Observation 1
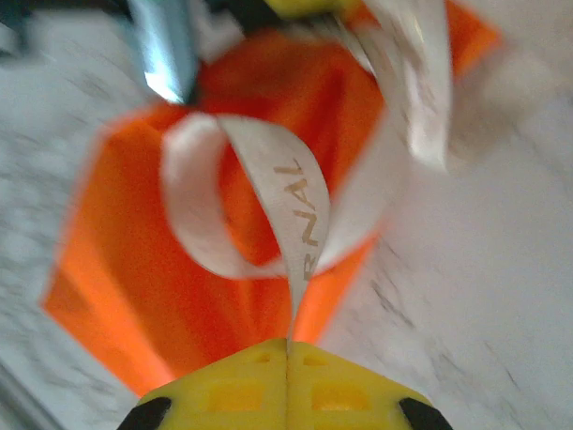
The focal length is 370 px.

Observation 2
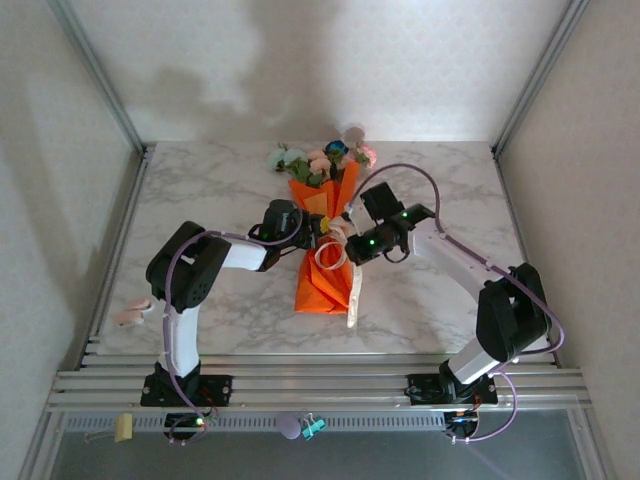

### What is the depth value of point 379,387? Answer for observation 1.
0.07 meters

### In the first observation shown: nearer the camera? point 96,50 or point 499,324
point 499,324

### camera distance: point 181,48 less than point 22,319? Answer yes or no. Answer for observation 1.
yes

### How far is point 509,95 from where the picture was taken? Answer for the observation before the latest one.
0.18 meters

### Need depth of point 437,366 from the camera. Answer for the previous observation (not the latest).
0.19 meters

